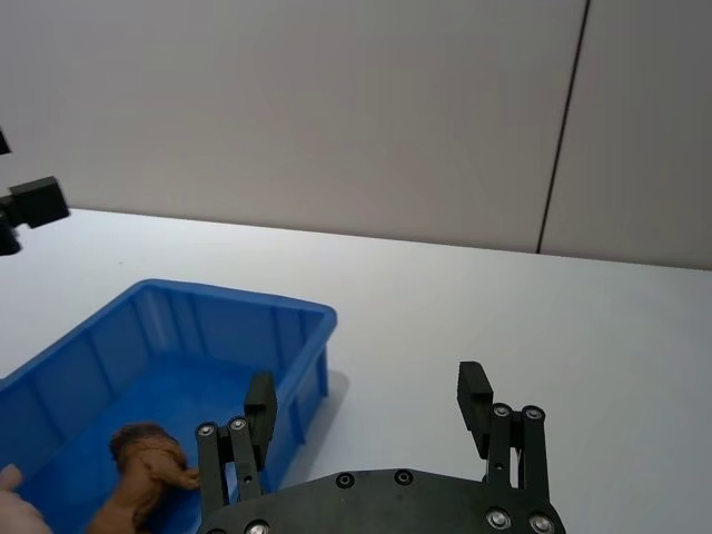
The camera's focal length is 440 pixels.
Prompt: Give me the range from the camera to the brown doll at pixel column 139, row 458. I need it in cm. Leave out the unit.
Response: 25.3

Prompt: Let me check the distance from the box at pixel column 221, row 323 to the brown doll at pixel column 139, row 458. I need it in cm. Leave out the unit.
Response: 12.5

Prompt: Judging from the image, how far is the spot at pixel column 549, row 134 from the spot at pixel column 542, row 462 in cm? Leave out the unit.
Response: 43.3

